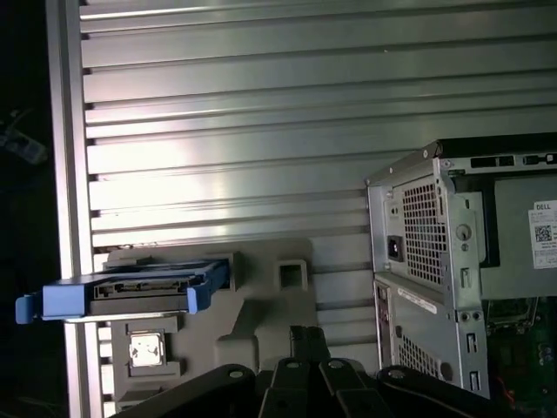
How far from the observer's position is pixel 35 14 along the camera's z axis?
1.229 metres

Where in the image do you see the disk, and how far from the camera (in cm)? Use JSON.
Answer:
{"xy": [131, 292], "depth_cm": 21.7}

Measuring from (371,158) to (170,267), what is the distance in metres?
0.237

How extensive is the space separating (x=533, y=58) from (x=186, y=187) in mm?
413

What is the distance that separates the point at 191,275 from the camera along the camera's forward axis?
241 millimetres

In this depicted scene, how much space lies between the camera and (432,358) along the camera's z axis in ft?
0.762

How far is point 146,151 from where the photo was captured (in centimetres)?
37.7

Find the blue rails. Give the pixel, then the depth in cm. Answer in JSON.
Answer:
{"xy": [61, 299], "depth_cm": 21.2}

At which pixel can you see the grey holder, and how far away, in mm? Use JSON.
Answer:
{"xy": [271, 305], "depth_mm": 365}

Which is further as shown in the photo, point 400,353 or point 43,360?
point 43,360

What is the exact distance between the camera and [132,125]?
378 millimetres

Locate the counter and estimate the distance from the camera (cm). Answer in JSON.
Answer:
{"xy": [262, 114], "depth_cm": 37.8}

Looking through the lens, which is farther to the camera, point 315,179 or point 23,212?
point 23,212

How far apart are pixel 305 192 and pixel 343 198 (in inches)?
1.62

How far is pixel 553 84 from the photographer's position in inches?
14.99

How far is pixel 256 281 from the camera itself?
0.366 metres

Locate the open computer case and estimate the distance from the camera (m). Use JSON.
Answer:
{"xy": [435, 252], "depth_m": 0.238}

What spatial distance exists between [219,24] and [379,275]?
0.322 m

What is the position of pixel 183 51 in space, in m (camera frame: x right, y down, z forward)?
(-0.106, -0.180, 0.381)

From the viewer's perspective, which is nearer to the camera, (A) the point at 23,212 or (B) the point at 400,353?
(B) the point at 400,353

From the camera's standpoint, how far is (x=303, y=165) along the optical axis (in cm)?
37.6

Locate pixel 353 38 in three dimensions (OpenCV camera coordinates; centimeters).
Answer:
(8.4, -19.5, 38.2)
